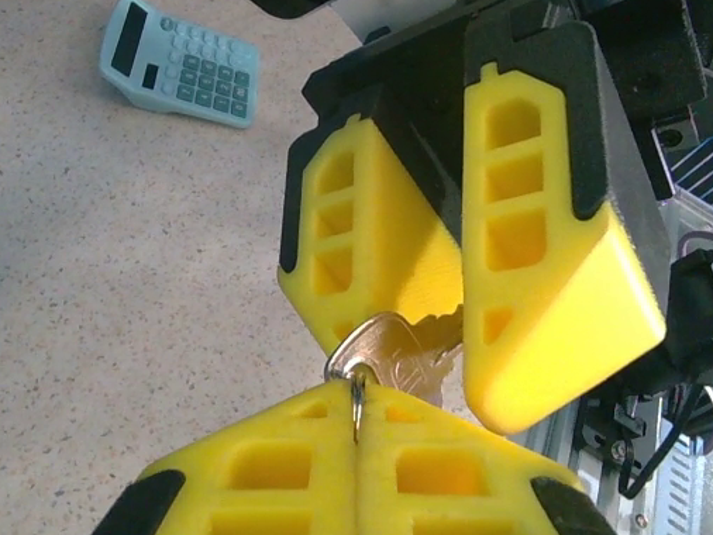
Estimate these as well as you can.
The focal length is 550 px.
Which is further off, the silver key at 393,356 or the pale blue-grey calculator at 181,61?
the pale blue-grey calculator
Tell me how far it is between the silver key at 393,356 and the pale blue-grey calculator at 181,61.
~48 centimeters
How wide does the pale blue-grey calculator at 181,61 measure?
~15 centimeters
